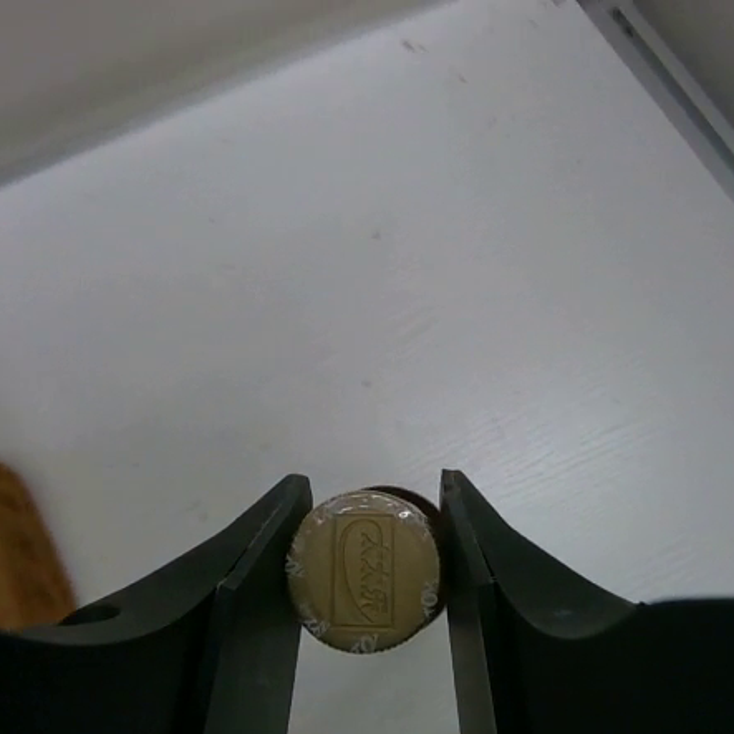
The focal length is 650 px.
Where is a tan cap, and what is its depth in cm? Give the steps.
Location: (363, 555)
Opposite edges: (351, 492), (377, 651)
Apparent size = sqrt((377 - 351)^2 + (651 - 492)^2) = 161 px
True size: about 2.8 cm
Depth = focal length * true size / apparent size = 650 * 2.8 / 161 = 11.3 cm
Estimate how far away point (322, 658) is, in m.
0.30
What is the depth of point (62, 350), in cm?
36.5
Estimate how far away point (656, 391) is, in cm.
33.4
